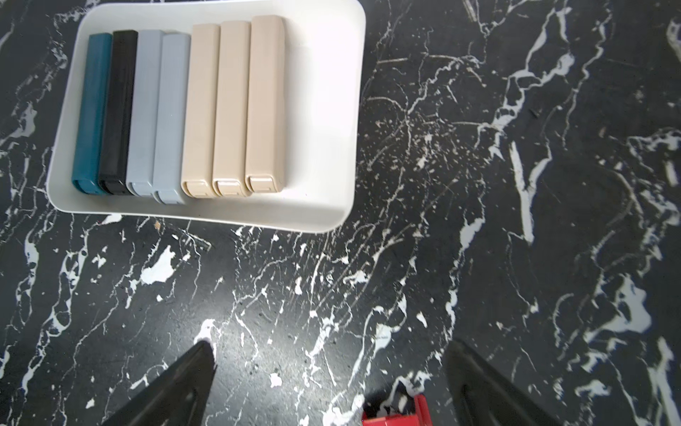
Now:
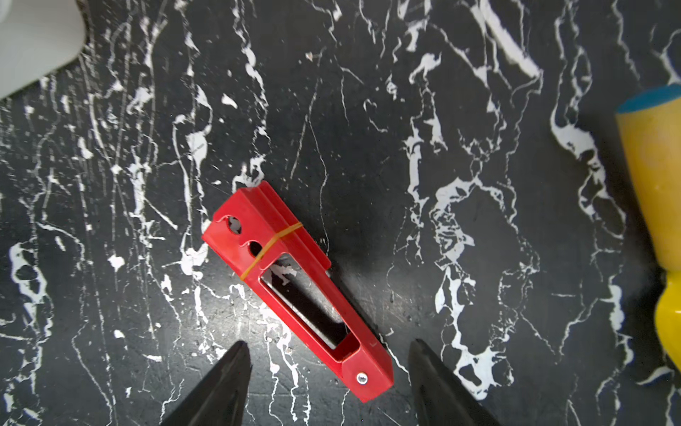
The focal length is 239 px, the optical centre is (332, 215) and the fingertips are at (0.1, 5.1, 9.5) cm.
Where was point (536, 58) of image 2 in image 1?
out of view
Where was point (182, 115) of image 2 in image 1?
[381, 307]
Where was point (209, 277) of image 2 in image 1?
out of view
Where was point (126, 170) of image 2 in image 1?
[320, 319]
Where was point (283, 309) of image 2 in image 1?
out of view
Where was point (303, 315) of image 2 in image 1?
out of view
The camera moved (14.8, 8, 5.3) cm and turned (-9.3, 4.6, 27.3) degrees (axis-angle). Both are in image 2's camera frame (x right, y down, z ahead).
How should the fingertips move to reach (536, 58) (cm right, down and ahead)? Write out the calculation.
In image 1: out of view, so can't triangulate
Depth ≈ 14.7 cm
Right of the camera ≈ 12.6 cm
Down from the camera ≈ -9.0 cm
From the fingertips = (right, down, depth) − fingertips = (12.6, -9.0, 14.7) − (0.1, 5.1, 9.5) = (12.5, -14.1, 5.2) cm
Between the fingers? no
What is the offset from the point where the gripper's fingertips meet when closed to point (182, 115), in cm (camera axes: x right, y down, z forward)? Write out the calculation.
In image 1: (381, 307)
Lens distortion: small
Corrected for the turn = (381, 307) rotated by (9.3, -4.6, -27.3) degrees = (386, 239)
Disparity in x = 386 − 182 = 204 px
Pixels from centre = 386 − 332 = 54 px
Depth = (focal length × move right − pixels from centre × move ahead) ÷ disparity = (239 × 14.8 − 54 × 5.3) ÷ 204 = (3537.2 − 286.2) ÷ 204 = 3251 ÷ 204 = 15.9 cm
Right of the camera ≈ -10.0 cm
Down from the camera ≈ -6.2 cm
From the fingertips = (right, down, depth) − fingertips = (-10.0, -6.2, 15.9) − (0.1, 5.1, 9.5) = (-10.1, -11.3, 6.4) cm
Between the fingers? no
